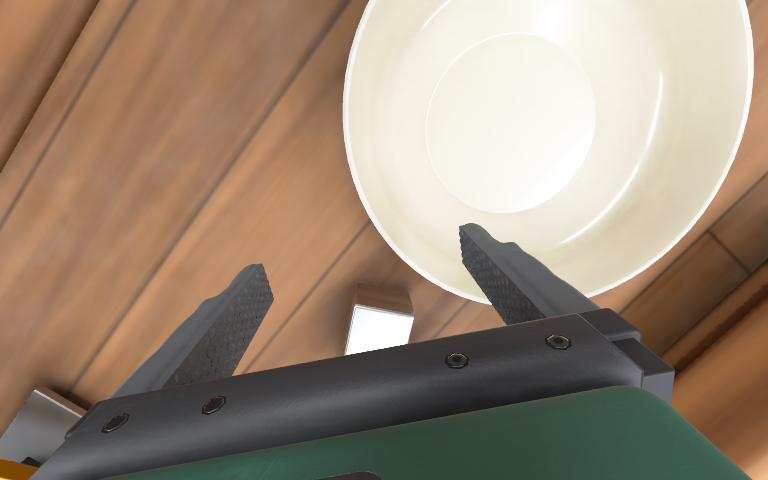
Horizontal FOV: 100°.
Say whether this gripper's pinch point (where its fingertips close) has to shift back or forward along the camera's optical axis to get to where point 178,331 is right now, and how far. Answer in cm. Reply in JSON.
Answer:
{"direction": "back", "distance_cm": 6.3}

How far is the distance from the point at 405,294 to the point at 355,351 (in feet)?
0.218

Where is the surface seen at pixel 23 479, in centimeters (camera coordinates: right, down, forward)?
(-27.1, 18.0, 24.5)

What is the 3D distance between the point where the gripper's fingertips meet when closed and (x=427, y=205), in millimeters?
102

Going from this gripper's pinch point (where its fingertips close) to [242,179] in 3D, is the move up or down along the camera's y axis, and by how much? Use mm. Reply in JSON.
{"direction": "up", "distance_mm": 64}

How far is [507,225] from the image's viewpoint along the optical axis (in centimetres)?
27.6

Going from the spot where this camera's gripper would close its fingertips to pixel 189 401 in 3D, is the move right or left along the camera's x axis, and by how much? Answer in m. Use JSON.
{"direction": "left", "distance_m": 0.030}

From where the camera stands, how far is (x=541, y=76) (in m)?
0.255

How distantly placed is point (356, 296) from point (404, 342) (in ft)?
0.172

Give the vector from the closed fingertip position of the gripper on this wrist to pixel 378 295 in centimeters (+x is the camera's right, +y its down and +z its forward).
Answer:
(0.7, 3.4, 9.0)

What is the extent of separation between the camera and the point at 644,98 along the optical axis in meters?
0.248

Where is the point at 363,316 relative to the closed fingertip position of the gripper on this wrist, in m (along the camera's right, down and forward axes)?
(-0.005, 0.046, 0.066)

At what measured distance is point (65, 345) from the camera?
0.304 meters

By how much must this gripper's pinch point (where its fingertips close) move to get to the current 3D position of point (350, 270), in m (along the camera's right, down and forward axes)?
(-0.019, 0.014, 0.109)

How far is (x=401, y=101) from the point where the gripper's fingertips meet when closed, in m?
0.136

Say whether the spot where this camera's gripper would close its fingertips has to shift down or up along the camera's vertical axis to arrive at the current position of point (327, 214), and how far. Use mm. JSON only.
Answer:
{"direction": "up", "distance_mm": 36}

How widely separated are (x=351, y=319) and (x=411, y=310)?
0.158 feet

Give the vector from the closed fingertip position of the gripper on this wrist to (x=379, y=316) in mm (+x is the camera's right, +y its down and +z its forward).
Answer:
(8, 46, 66)

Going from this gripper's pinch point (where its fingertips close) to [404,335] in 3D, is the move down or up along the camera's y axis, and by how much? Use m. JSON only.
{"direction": "down", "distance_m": 0.062}

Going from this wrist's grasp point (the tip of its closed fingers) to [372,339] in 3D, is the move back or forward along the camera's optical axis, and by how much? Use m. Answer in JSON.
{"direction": "forward", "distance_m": 0.070}
